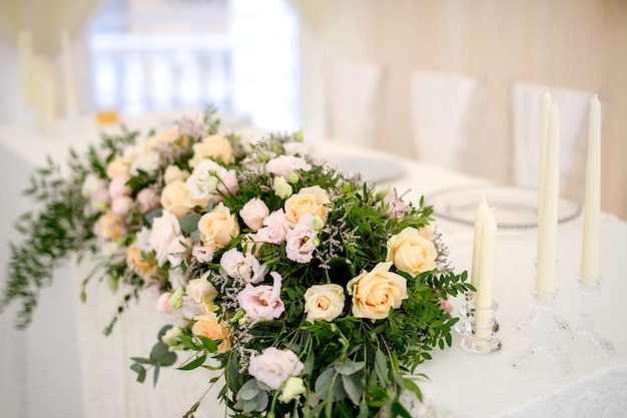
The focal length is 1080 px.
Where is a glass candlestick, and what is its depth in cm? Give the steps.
Position in the image: (544, 341)
Endpoints: (543, 376), (546, 294)
Size in pixels = √((546 − 543)² + (376 − 294)²) = 82 px
Actual size ≈ 10.0 cm
Distance from the camera = focal length × actual size / size in pixels = 1080 × 10.0 / 82 = 131.7 cm
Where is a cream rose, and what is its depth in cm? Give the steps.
Position in the image: (377, 292)
Endpoints: (353, 308), (402, 277)
Size in pixels = √((402 − 353)² + (308 − 277)²) = 58 px
Actual size ≈ 7.0 cm
Distance from the camera = focal length × actual size / size in pixels = 1080 × 7.0 / 58 = 130.3 cm
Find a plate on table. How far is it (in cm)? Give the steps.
Position in the image: (499, 200)
Endpoints: (425, 200), (579, 211)
Size in pixels = √((579 − 425)² + (211 − 200)²) = 154 px
Actual size ≈ 29.7 cm
Distance from the camera = focal length × actual size / size in pixels = 1080 × 29.7 / 154 = 208.3 cm
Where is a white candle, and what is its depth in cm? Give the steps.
Position in the image: (548, 213)
Endpoints: (544, 293), (554, 104)
Size in pixels = √((554 − 544)² + (293 − 104)²) = 189 px
Actual size ≈ 22.3 cm
Distance from the camera = focal length × actual size / size in pixels = 1080 × 22.3 / 189 = 127.4 cm
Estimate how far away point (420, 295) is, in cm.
130.7
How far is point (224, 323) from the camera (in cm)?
140.5
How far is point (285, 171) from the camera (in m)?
1.473
